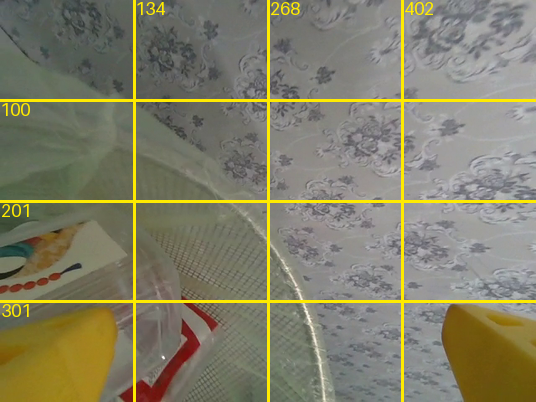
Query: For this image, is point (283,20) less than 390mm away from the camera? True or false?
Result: true
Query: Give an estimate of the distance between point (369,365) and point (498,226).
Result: 369mm
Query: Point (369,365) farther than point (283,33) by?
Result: 310mm
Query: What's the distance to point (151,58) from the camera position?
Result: 269mm
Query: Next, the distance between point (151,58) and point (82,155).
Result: 213mm
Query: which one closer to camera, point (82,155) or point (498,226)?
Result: point (82,155)
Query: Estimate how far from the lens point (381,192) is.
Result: 267mm
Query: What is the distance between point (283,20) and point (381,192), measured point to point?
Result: 148mm
